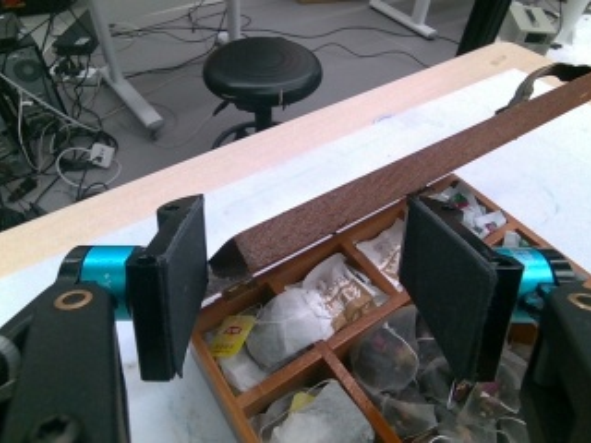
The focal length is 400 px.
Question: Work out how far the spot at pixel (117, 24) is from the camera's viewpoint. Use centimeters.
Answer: 210.5 centimeters

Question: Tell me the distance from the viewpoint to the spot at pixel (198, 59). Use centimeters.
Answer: 190.7 centimeters

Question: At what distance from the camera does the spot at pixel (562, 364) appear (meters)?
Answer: 0.065 meters

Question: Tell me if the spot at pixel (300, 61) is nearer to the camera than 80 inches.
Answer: yes

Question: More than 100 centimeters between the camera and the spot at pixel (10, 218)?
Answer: yes

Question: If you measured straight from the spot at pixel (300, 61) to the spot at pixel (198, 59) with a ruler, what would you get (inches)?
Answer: 41.6 inches

